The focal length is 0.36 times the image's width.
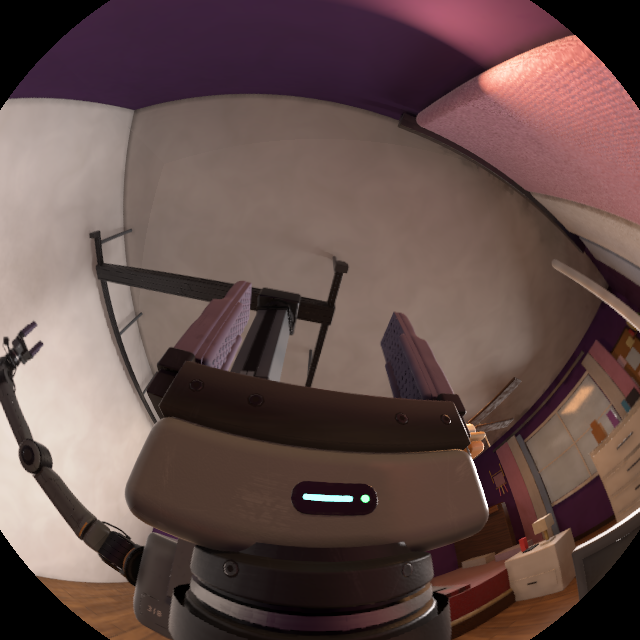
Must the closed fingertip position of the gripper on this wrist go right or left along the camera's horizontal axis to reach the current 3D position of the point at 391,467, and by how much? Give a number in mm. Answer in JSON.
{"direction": "right", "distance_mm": 18}

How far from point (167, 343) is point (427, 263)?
2.583 metres

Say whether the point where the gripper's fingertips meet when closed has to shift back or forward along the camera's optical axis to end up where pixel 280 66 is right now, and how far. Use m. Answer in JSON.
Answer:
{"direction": "forward", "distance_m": 0.458}

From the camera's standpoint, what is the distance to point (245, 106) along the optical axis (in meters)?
1.016

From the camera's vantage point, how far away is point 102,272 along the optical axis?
1169 mm

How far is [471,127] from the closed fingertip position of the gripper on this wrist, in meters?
1.175

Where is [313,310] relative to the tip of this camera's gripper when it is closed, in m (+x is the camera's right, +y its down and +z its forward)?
(-0.038, -0.051, 1.174)

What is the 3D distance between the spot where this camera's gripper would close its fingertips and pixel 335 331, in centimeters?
180.0

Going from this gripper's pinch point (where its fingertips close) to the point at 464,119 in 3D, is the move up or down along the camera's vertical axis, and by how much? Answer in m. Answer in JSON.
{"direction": "up", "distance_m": 0.844}

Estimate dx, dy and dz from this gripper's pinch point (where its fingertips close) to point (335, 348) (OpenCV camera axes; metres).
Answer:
(0.138, 0.258, 1.889)

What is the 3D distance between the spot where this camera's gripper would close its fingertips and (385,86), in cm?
128.0

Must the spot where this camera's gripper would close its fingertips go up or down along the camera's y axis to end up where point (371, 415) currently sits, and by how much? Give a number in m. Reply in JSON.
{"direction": "down", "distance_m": 0.031}

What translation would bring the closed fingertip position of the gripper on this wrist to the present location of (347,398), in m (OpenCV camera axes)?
(0.008, 0.027, -0.087)

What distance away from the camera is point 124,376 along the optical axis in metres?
1.763

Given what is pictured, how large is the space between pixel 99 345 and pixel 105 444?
1037 millimetres

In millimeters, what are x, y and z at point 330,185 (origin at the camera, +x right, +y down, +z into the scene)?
(69, -886, 1342)

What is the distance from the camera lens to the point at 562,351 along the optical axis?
211.8 cm

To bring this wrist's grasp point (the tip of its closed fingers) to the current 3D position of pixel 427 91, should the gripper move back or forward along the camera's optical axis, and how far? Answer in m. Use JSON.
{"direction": "forward", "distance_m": 0.437}

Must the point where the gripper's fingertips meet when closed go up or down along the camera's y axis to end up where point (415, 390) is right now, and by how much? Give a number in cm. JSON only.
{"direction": "down", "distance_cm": 3.8}

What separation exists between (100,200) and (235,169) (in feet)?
3.759
